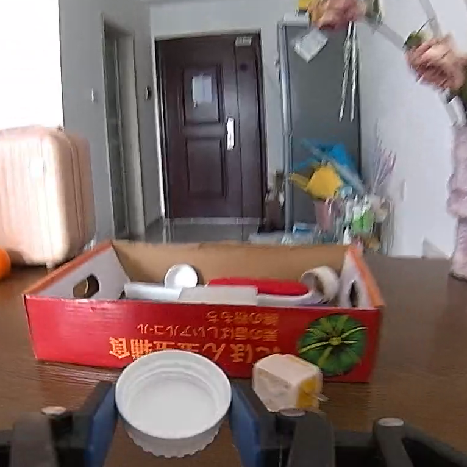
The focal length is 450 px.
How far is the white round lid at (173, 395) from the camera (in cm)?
13.2
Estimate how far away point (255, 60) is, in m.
4.44
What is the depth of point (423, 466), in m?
0.08
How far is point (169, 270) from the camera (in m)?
0.60
